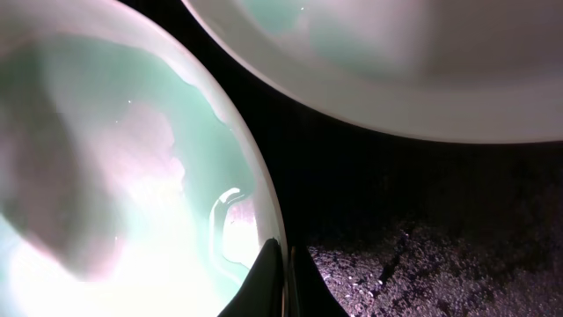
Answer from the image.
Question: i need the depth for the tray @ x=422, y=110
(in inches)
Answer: about 3.3 in

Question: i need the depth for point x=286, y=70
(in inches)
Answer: about 3.5 in

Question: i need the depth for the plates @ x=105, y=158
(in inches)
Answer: about 4.4 in

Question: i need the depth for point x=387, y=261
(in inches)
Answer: about 3.9 in

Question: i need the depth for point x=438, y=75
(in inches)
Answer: about 3.3 in

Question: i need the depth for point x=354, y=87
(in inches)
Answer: about 3.5 in

